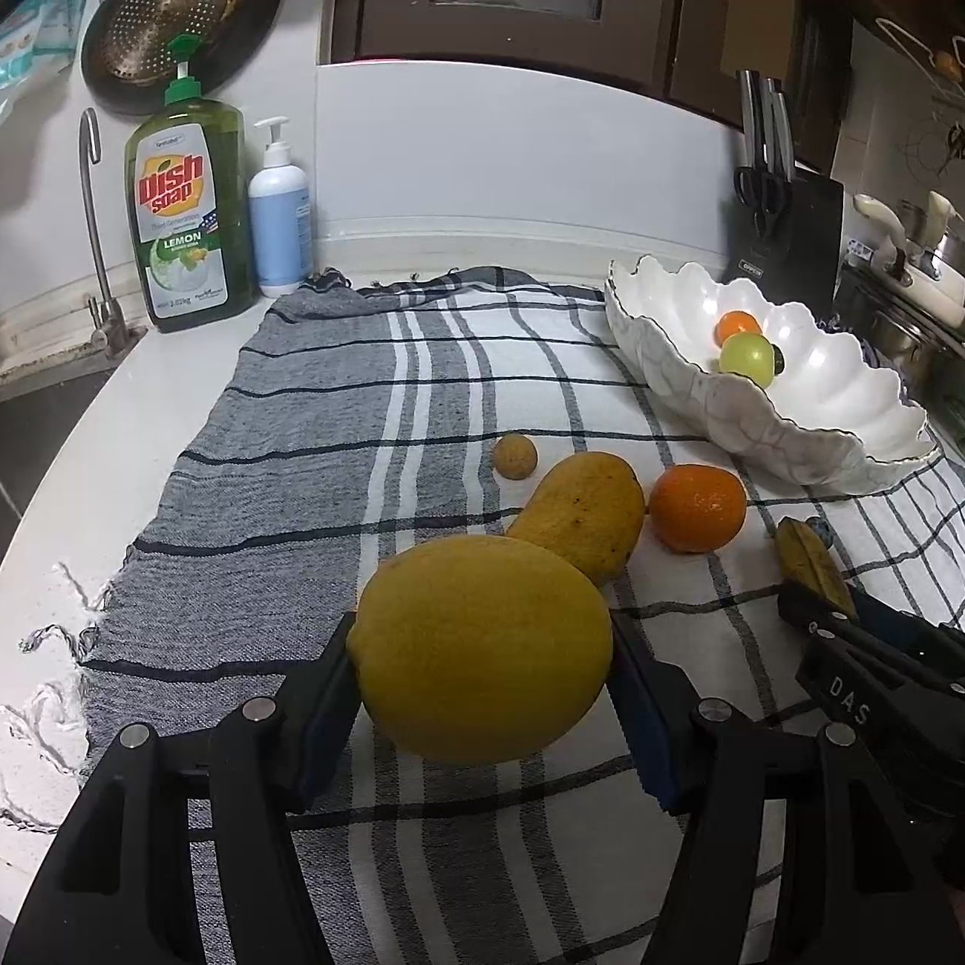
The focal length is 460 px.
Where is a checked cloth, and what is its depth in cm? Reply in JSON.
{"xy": [314, 446], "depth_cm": 23.6}
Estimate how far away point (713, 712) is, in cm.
7.0
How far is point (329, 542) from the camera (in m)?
0.192
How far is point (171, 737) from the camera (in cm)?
6.4
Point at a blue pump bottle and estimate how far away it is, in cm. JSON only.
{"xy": [280, 223], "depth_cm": 33.5}
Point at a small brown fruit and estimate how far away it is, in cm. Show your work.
Location: (516, 455)
Opposite edges: (491, 457), (538, 457)
Apparent size = 538 − 491 = 47 px
True size ≈ 2.4 cm
Distance from the camera = focal length × true size / apparent size = 460 × 2.4 / 47 = 23.5 cm
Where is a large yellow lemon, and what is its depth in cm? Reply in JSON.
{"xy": [481, 650], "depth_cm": 8.1}
